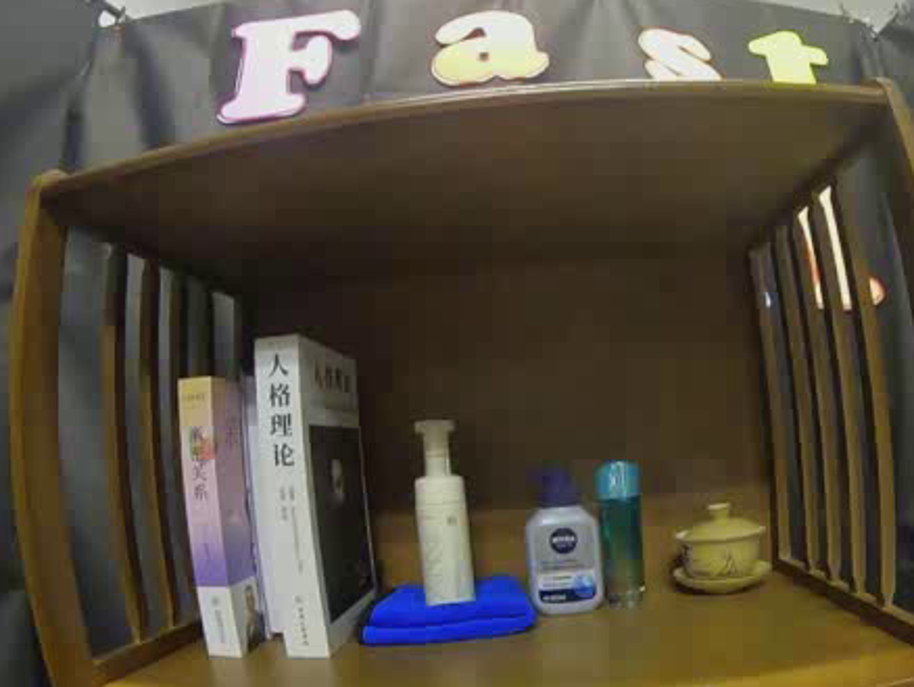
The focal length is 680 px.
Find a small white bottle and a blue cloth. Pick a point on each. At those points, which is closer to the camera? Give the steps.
Small white bottle: pixel (437, 489), depth ≈ 55.6 cm
Blue cloth: pixel (493, 614), depth ≈ 49.8 cm
Depths: 49.8 < 55.6
Closer: blue cloth
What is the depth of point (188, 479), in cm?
45.1
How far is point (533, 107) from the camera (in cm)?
34.4
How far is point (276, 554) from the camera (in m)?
0.456
